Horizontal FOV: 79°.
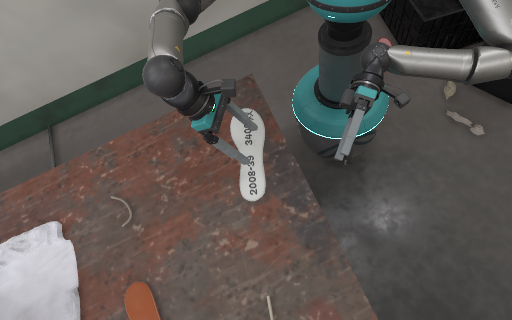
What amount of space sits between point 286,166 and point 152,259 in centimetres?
34.4

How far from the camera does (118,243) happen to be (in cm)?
67.2

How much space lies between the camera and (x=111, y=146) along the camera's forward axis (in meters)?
0.80

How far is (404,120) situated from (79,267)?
144.1 cm

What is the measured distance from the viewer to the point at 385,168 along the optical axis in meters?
1.41

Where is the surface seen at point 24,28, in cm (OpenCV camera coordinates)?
(-107.4, -61.0, 143.3)

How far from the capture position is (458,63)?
2.043 ft

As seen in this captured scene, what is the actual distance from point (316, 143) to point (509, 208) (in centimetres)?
80.9

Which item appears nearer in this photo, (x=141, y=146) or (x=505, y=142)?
(x=141, y=146)

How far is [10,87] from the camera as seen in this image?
1.62 m

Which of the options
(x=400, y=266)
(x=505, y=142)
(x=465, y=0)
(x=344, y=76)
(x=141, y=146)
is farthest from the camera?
(x=505, y=142)

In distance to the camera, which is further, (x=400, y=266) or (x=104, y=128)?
(x=104, y=128)

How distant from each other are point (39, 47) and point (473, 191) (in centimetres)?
210.6

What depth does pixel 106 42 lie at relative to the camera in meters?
1.64

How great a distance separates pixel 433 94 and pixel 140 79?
164.7cm

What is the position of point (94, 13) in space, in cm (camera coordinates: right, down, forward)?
(-78.6, -71.3, 150.4)

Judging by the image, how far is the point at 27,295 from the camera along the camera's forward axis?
2.148ft

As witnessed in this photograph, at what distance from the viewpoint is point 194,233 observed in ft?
2.13

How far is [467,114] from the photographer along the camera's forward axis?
4.758 feet

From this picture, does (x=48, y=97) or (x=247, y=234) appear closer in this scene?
(x=247, y=234)

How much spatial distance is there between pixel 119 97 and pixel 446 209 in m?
1.86

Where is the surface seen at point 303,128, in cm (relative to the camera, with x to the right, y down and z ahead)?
(20.2, -13.4, 131.1)

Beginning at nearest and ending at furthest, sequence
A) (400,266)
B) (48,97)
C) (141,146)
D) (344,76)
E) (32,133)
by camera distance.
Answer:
(141,146), (344,76), (400,266), (48,97), (32,133)
